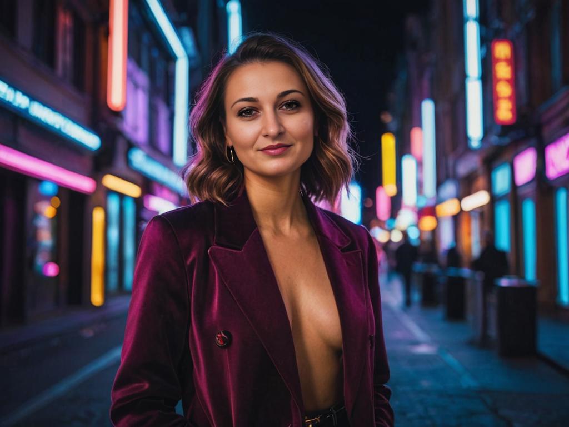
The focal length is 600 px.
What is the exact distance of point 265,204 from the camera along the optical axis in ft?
6.95

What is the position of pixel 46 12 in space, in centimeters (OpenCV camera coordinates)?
(-540, -457, 1370)

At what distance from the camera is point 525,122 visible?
15.1 metres

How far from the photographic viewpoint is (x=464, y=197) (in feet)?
83.6

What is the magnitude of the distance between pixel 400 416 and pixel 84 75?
13.3 m

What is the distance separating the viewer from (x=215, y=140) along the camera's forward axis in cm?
217

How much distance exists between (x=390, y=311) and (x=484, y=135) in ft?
25.6

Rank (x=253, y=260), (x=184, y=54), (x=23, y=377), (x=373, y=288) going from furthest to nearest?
(x=184, y=54)
(x=23, y=377)
(x=373, y=288)
(x=253, y=260)

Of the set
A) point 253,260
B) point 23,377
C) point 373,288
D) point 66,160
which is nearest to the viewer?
point 253,260

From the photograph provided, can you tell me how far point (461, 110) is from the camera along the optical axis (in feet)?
84.5

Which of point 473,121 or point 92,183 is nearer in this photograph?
point 92,183

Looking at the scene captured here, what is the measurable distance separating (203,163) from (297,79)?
45cm

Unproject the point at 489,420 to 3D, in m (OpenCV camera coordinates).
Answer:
(1.83, 1.84, 5.36)

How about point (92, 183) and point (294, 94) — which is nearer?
point (294, 94)

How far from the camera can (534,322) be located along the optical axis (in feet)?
28.6

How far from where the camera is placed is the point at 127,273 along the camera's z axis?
19938 millimetres

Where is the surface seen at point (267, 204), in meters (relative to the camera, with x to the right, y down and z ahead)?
(-0.06, -0.03, 2.12)

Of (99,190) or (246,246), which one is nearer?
(246,246)

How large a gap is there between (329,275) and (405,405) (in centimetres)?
435

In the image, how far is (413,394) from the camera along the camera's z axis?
20.7ft

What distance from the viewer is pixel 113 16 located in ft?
51.3

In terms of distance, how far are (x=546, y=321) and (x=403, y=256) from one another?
15.8 feet

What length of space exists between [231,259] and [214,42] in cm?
3550
